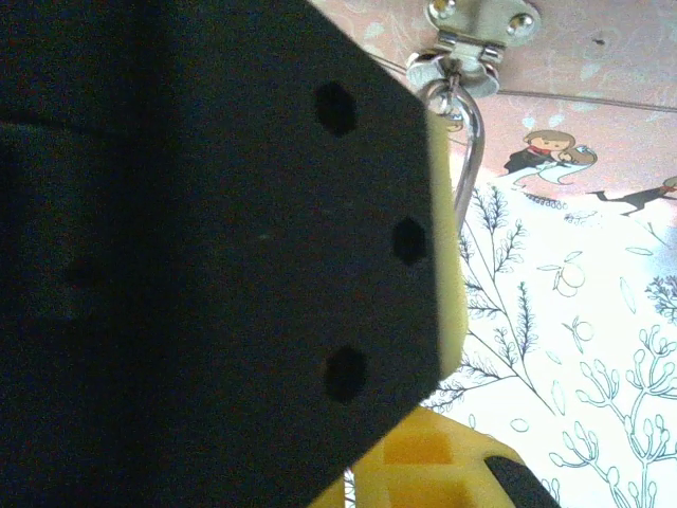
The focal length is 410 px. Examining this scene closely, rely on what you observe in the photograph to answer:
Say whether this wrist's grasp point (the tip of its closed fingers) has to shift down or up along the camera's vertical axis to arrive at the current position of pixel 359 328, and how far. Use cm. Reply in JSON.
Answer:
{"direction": "up", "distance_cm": 2.8}

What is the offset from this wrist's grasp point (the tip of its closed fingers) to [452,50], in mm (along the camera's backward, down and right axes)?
(-8, -86, 26)

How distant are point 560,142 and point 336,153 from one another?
0.374 feet

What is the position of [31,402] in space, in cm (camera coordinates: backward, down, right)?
(-2.9, 1.0, -2.2)

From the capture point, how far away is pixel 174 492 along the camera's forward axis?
0.107 ft

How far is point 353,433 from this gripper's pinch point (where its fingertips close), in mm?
53

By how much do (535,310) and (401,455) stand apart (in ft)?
0.316

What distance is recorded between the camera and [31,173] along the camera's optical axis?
1.11 inches

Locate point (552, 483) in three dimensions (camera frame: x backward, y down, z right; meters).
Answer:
(-0.134, 0.075, 0.069)

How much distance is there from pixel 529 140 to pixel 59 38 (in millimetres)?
131

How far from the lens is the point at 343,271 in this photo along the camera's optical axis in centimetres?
4.3

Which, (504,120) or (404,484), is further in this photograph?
(504,120)

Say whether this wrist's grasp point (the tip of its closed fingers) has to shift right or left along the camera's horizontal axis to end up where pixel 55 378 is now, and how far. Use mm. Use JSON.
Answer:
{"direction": "left", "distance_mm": 22}

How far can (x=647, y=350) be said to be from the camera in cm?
14.7

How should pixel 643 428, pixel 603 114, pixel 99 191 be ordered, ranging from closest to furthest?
pixel 99 191
pixel 603 114
pixel 643 428

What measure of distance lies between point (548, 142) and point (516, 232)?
36 millimetres

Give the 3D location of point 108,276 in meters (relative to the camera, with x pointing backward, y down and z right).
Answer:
(-0.032, 0.002, -0.018)

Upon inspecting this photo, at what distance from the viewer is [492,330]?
14.4 centimetres

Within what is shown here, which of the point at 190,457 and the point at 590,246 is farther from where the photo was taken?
the point at 590,246

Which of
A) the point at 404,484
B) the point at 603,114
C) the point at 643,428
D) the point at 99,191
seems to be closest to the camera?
the point at 99,191

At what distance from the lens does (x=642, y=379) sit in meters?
0.145

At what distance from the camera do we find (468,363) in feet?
0.462

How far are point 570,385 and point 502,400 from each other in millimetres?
25

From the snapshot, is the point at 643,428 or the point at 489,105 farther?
the point at 643,428

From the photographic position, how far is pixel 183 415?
3.3 cm

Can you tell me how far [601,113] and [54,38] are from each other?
5.06 inches

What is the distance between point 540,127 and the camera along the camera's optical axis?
4.93 inches
